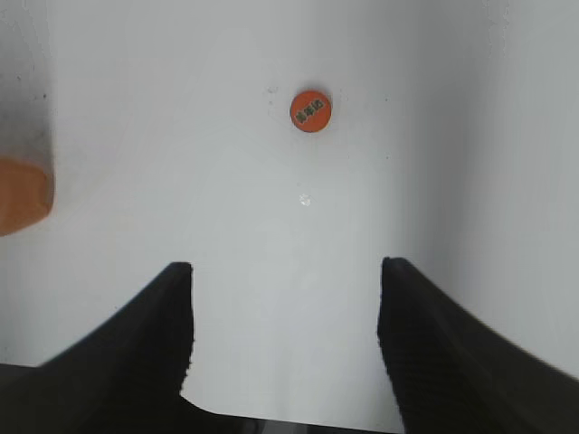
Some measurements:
Is the cap located at <309, 110> over 0.56 inches across? (Y/N)

Y

Which 3D move takes the bottle located at <23, 193> to the cap located at <309, 110>, stated as camera left/right, up/down and forward/back distances? Use inches.

Right by 8.3 inches, up by 2.2 inches, back by 1.2 inches

